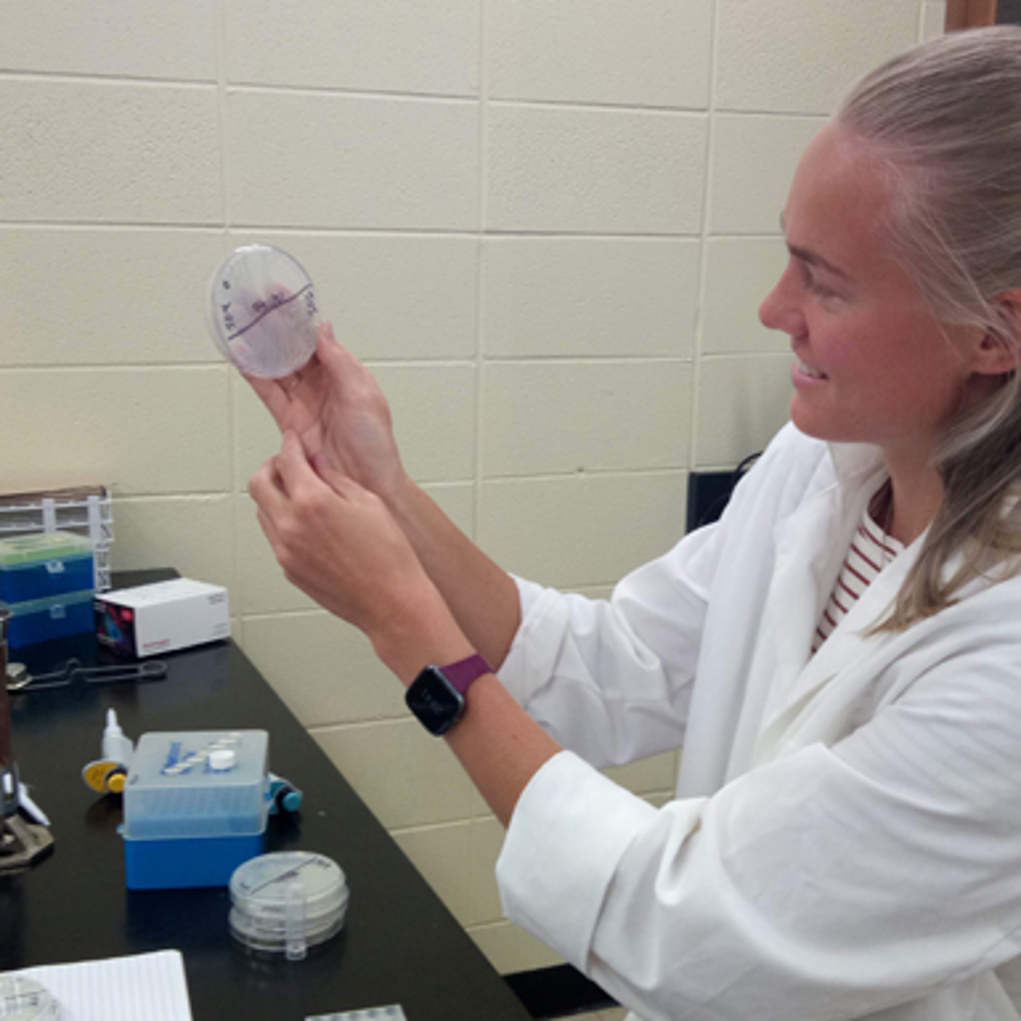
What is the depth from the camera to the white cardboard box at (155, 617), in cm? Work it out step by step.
Edges: (96, 631), (229, 604)
Real size across the line of sight ≈ 20.3 cm
Size in the image = √((229 - 96)² + (631 - 604)²) = 136 px
Focal length ≈ 1340 px
Depth = focal length × real size / size in the image = 1340 × 20.3 / 136 = 200.0 cm
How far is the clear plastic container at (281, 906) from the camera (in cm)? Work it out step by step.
Edges: (229, 905), (348, 905)
Real size across the line of sight ≈ 10.3 cm
Size in the image = 348 - 229 = 119 px
Depth = focal length × real size / size in the image = 1340 × 10.3 / 119 = 116.0 cm
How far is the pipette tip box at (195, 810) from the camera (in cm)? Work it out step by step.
Edges: (197, 731), (197, 888)
Real size across the line of sight ≈ 14.8 cm
Size in the image = 888 - 731 = 157 px
Depth = focal length × real size / size in the image = 1340 × 14.8 / 157 = 126.3 cm
